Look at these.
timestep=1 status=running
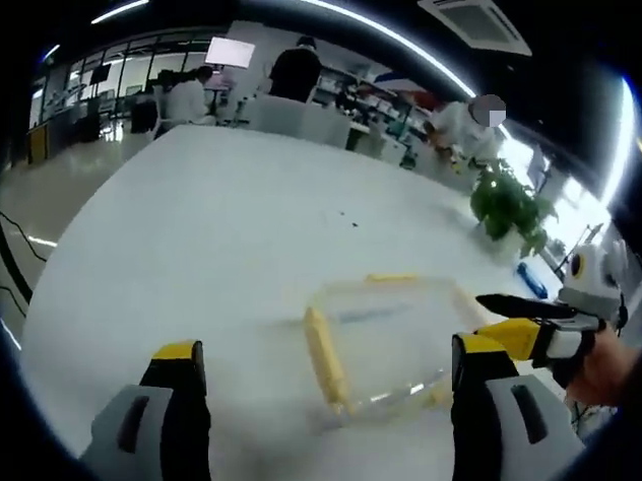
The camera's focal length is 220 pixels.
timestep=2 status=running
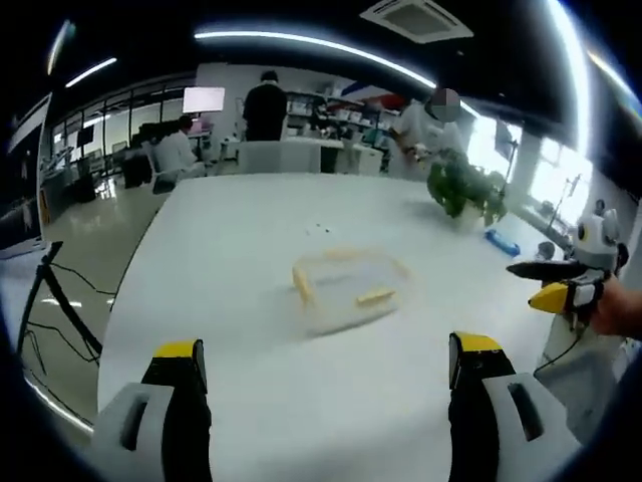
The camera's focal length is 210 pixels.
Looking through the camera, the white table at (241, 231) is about 50.1 cm away.
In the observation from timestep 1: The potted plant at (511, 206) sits 45.4 cm from the camera.
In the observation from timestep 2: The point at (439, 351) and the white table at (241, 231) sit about 49.7 cm from each other.
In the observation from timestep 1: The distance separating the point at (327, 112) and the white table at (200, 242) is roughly 83.8 cm.
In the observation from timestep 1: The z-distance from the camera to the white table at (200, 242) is 23.8 cm.
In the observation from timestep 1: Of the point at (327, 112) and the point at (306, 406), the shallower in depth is the point at (306, 406).
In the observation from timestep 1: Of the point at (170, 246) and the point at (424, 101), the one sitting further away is the point at (424, 101).
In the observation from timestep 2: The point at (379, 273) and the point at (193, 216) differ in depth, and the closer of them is the point at (379, 273).
